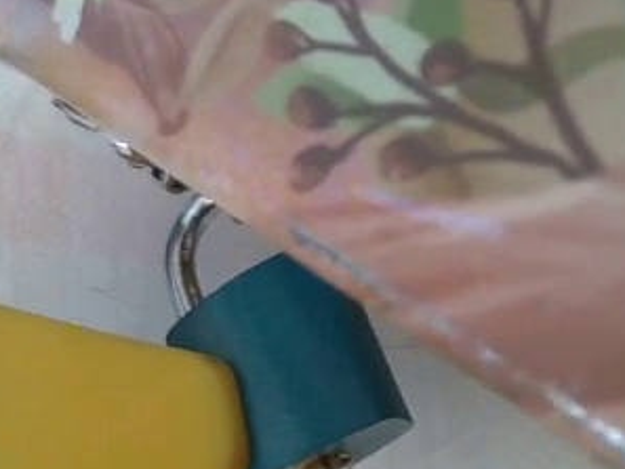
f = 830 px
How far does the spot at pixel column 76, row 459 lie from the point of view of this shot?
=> Estimated at 8.2 cm.
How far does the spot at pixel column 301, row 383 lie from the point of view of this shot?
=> Estimated at 9.6 cm.
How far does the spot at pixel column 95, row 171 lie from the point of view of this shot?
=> Estimated at 28.4 cm.
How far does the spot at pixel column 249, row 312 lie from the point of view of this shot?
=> Estimated at 10.2 cm.
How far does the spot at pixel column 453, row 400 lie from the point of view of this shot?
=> Estimated at 14.7 cm.
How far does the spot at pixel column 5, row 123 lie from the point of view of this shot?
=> Estimated at 36.6 cm.
